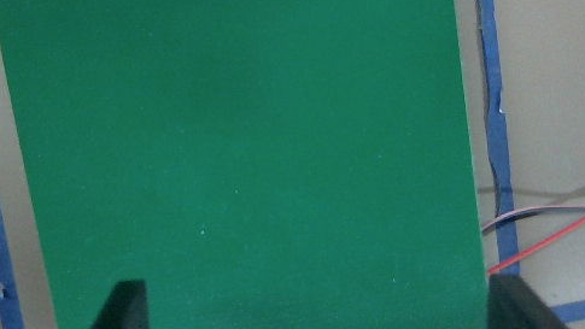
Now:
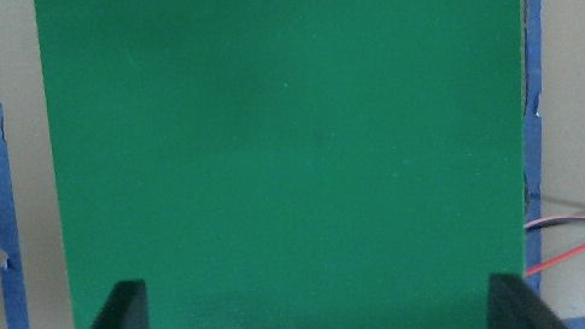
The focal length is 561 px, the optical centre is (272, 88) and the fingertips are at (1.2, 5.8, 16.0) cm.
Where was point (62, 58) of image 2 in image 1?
[28, 78]
